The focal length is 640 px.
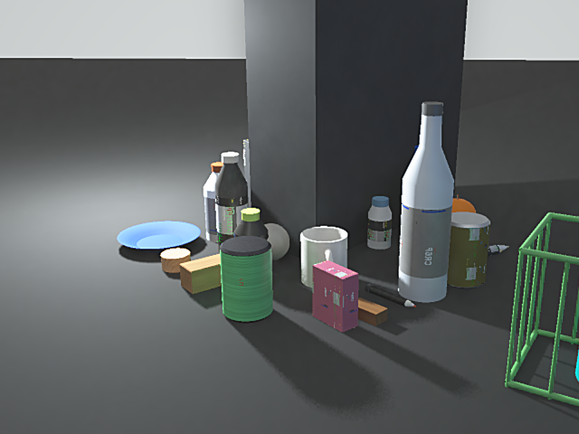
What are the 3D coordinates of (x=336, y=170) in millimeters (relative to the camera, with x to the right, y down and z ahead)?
(84, -82, 1120)

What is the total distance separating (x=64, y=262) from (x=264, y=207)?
0.37 meters

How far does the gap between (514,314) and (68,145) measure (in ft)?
5.74

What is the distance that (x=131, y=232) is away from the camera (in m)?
1.26

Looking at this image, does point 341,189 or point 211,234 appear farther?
point 211,234

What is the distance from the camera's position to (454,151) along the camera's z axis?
1.42m

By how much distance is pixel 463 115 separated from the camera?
264.6 cm

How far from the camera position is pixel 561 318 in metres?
0.70

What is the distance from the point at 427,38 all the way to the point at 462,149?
0.83m

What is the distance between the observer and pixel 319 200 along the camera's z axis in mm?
1102

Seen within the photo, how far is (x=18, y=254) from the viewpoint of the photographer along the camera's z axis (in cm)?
120.0

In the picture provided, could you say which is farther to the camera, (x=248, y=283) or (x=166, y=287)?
(x=166, y=287)

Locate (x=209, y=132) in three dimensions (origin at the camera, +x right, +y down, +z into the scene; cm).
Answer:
(-28.8, -30.5, 232.4)

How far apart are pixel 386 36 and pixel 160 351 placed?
0.68m

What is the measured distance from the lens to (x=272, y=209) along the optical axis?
3.871 feet

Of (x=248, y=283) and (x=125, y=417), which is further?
(x=248, y=283)

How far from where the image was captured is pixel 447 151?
1.40m
